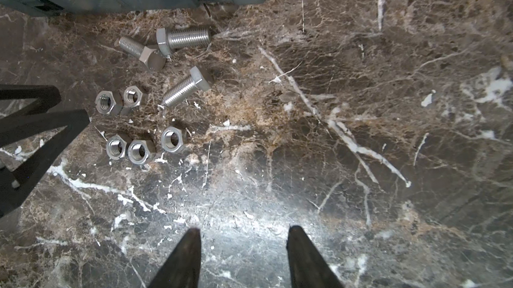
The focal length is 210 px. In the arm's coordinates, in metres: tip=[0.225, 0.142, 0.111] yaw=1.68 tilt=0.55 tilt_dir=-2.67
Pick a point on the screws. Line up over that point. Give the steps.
Screws: pixel (186, 86)
Going straight down, the gripper lands at: (268, 183)
Offset right in the picture ≈ -0.078 m
Offset up in the picture ≈ 0.087 m
Picture right, in the arm's axes = (cos(yaw), sin(yaw)) = (cos(1.68), sin(1.68)) = (-0.109, 0.994)
Picture up, in the arm's axes = (-sin(yaw), cos(yaw)) = (-0.994, -0.109)
Move = offset right * picture right + offset up * picture up = -0.078 * (-0.109, 0.994) + 0.087 * (-0.994, -0.109) = (-0.078, -0.087) m
Target = tip + move = (0.225, 0.142) + (-0.078, -0.087) = (0.147, 0.055) m
Distance to move = sqrt((-0.078)^2 + (-0.087)^2) = 0.117 m
Lined up before the move (within 0.02 m)? 0.117 >= 0.02, so no
